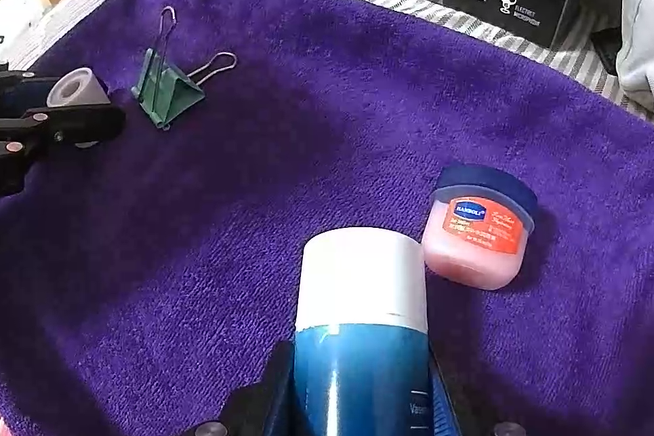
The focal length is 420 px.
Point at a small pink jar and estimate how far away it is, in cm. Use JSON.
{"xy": [480, 222], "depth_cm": 12.5}
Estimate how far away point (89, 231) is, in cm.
15.5
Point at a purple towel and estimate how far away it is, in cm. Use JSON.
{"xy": [127, 289], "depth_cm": 14.2}
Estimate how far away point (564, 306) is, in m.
0.129
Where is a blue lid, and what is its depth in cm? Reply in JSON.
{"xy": [484, 176], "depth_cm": 13.1}
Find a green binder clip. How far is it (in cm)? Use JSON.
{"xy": [165, 91], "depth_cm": 16.8}
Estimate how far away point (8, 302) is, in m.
0.139
